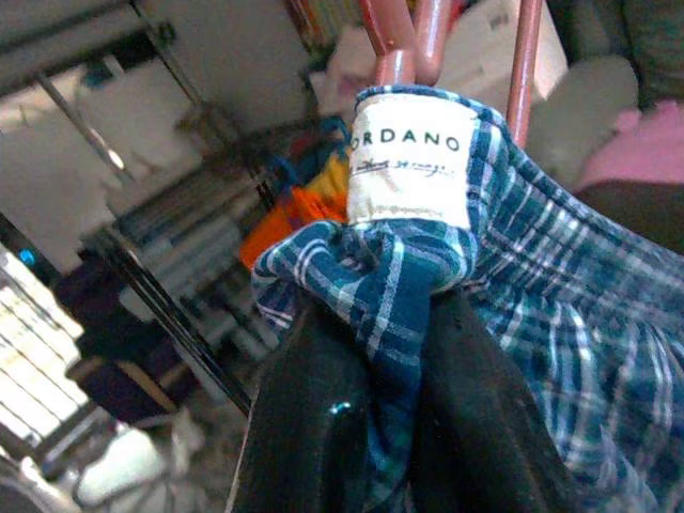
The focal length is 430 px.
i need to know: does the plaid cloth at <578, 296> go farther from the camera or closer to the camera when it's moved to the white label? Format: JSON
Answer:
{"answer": "closer"}
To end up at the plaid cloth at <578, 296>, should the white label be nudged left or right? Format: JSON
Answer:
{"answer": "right"}
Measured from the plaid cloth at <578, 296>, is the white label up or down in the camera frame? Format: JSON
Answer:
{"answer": "up"}
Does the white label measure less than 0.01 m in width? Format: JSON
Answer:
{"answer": false}
